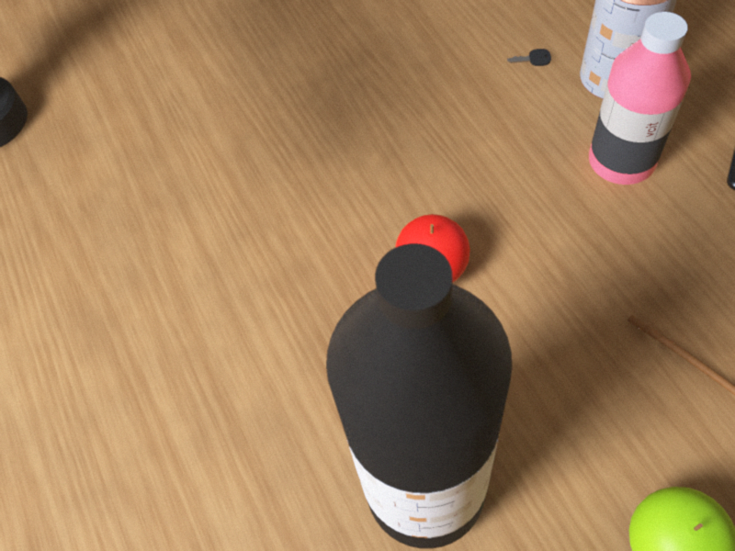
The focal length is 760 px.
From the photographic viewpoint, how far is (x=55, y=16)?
857 millimetres

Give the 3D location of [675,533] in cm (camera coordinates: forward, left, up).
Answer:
(47.5, -19.2, -16.1)

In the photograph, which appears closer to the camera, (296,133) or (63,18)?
(296,133)

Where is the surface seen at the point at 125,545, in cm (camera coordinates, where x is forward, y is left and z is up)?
(55.7, 17.7, -19.8)

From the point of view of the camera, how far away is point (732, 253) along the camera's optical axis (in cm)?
63.7

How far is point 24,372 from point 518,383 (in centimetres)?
40.7

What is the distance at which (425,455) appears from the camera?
345 millimetres

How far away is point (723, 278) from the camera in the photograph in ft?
2.054

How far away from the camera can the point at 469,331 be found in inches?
12.69

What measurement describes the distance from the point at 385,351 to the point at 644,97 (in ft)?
1.256

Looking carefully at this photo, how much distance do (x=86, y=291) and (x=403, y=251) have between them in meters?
0.455

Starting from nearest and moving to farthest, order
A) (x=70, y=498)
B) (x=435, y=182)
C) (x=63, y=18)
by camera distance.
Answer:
1. (x=70, y=498)
2. (x=435, y=182)
3. (x=63, y=18)

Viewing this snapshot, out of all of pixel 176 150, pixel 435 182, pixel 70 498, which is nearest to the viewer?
pixel 70 498

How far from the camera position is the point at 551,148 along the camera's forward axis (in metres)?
0.708

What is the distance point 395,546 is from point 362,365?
26.3 centimetres

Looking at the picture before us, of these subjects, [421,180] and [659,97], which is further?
[421,180]

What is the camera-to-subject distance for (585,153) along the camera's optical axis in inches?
27.61

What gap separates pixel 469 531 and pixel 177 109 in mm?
495

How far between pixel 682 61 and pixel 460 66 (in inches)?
9.56

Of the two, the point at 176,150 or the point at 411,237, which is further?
the point at 176,150

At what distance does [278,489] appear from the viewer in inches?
22.38

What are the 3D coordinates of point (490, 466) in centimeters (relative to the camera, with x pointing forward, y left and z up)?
(43.8, -7.1, -11.0)

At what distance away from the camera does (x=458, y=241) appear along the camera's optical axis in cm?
60.6
